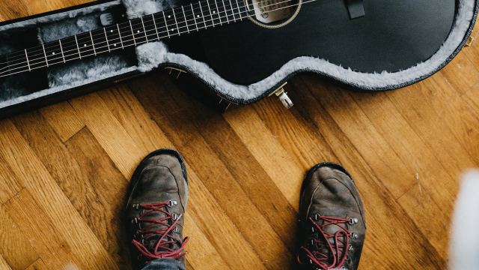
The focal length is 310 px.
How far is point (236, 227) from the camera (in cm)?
57.0
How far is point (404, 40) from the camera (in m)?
0.492
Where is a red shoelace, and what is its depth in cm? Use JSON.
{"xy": [163, 232], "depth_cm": 54.0}
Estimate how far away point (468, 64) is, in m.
0.572
